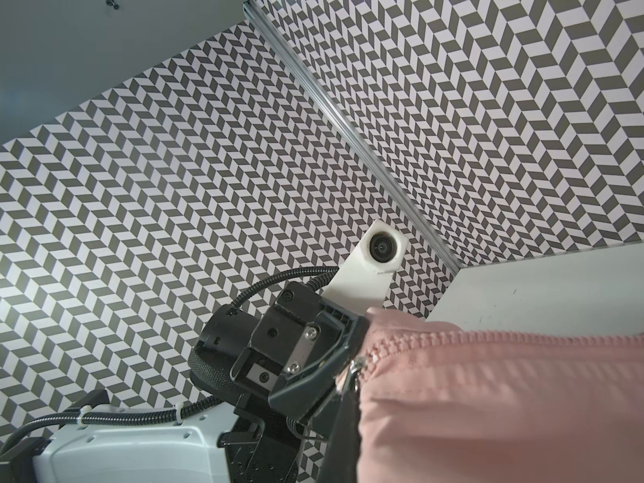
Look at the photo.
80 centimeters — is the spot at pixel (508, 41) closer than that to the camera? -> yes
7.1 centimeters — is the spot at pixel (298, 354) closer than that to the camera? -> no
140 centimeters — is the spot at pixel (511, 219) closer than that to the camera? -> yes
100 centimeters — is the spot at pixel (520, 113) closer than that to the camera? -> yes
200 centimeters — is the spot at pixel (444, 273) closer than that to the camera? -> yes
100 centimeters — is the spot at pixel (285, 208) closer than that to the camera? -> yes
